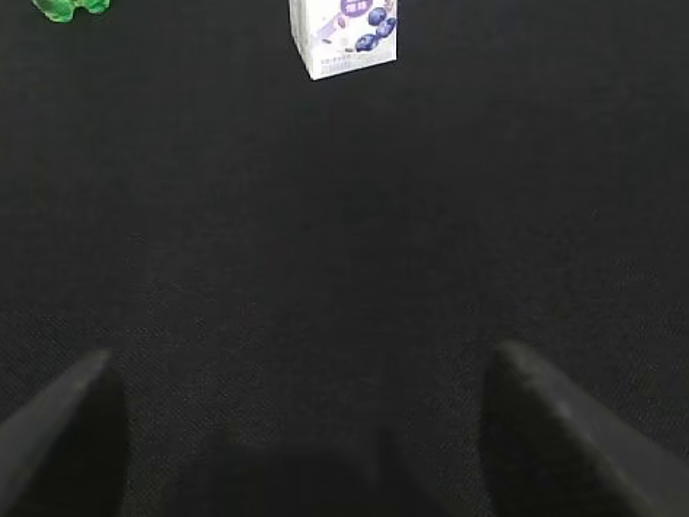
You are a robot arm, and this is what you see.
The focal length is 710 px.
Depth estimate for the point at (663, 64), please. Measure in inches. 15.3
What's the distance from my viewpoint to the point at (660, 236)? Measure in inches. 12.8
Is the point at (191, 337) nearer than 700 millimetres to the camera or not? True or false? True.
